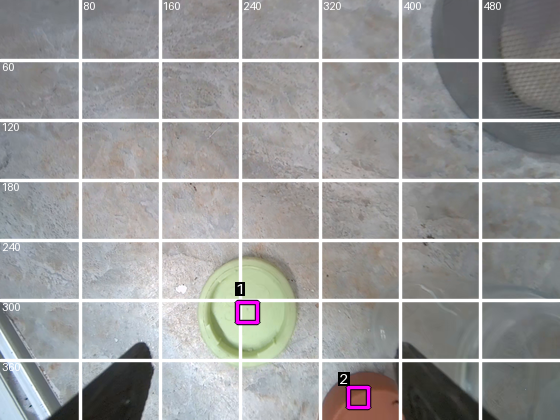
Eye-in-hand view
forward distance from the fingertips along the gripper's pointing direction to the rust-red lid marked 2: 51 millimetres
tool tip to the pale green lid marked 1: 111 millimetres
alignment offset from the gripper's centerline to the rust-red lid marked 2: right: 69 millimetres and down: 119 millimetres
